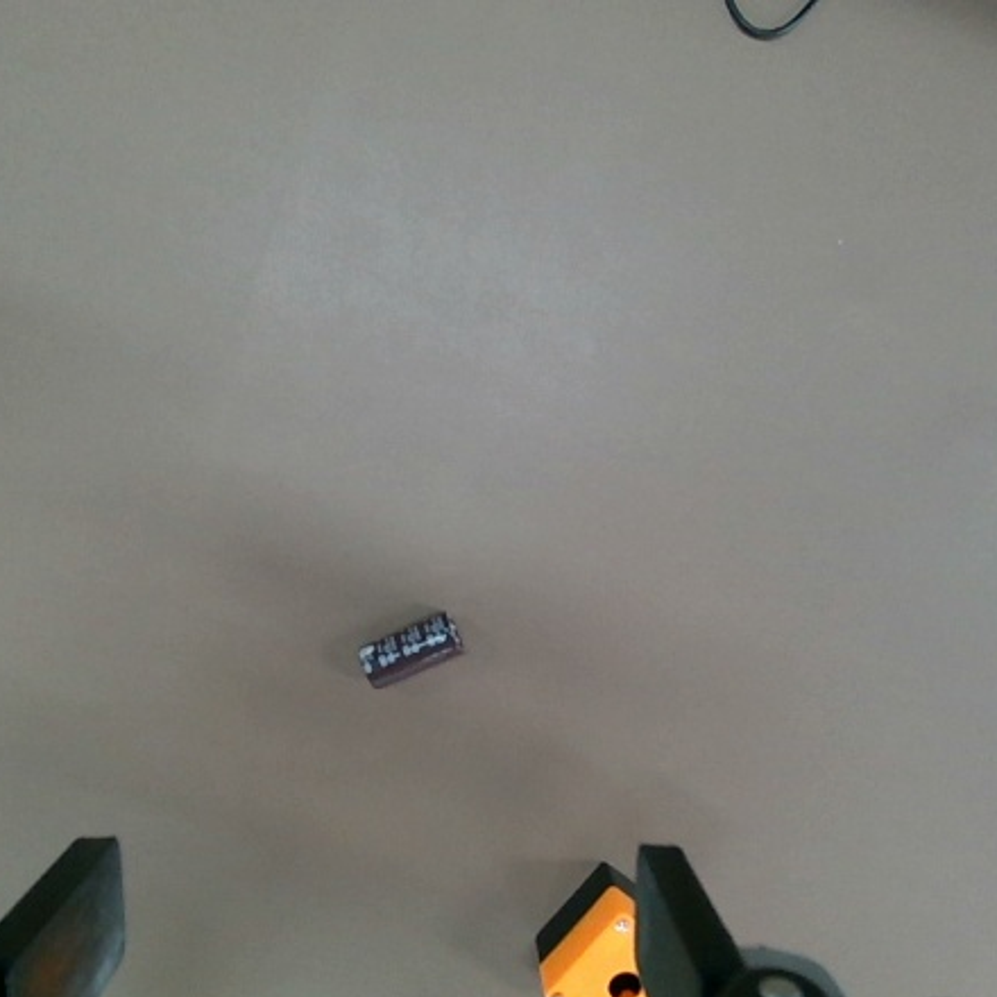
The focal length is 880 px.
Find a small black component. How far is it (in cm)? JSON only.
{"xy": [390, 658], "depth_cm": 55.2}
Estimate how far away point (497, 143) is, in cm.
52.6
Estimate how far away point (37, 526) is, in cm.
56.2
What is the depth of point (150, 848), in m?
0.60
